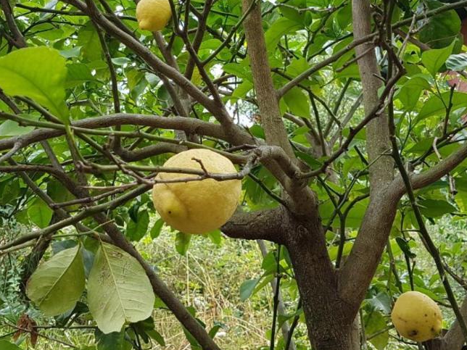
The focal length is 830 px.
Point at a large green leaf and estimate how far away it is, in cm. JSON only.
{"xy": [29, 76], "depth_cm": 61.3}
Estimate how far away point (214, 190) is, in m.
0.815
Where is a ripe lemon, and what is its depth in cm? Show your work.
Pixel: (196, 192)
Edges: (162, 217), (233, 165)
Size in pixels = √((233 − 162)² + (217 − 165)²) = 88 px
Actual size ≈ 8.8 cm
Depth = focal length × actual size / size in pixels = 830 × 8.8 / 88 = 83.0 cm
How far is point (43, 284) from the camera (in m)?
0.828
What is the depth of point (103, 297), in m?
0.788
